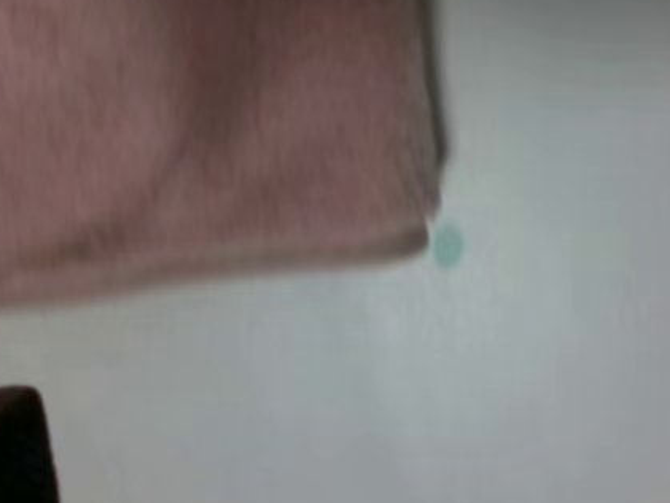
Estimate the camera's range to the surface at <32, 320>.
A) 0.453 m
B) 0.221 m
B

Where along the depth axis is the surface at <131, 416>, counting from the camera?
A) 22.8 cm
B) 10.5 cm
A

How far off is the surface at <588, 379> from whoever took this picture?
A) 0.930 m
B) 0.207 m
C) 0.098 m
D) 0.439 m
B

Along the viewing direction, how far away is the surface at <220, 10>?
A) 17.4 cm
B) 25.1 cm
A

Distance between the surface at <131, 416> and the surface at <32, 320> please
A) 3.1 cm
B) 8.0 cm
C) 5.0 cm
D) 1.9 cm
A

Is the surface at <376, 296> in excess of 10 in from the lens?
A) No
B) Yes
A

